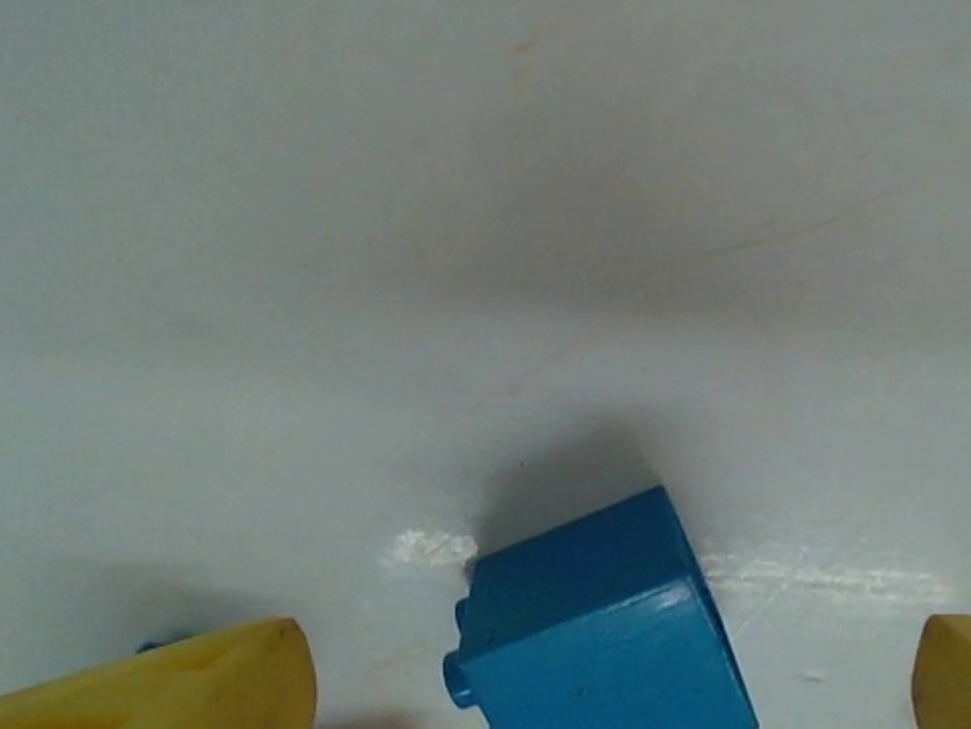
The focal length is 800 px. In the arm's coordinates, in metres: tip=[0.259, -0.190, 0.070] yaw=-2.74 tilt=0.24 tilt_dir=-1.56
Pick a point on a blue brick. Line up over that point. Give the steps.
Blue brick: pixel (595, 665)
Going straight down, the gripper lands at: (583, 488)
Error right in the picture ~ 0.000 m
Error up in the picture ~ -0.016 m
Picture right, in the arm's axes = (cos(yaw), sin(yaw)) = (cos(-2.74), sin(-2.74)) = (-0.920, -0.391)
Picture up, in the arm's axes = (-sin(yaw), cos(yaw)) = (0.391, -0.920)
Move = error right * picture right + error up * picture up = 0.000 * (-0.920, -0.391) + (-0.016) * (0.391, -0.920) = (-0.006, 0.015) m
Goal = tip + move = (0.259, -0.190) + (-0.006, 0.015) = (0.253, -0.175) m
Distance to move = sqrt((-0.006)**2 + 0.015**2) = 0.016 m
Lined up before moving (within 0.02 m)? 0.016 < 0.02, so yes
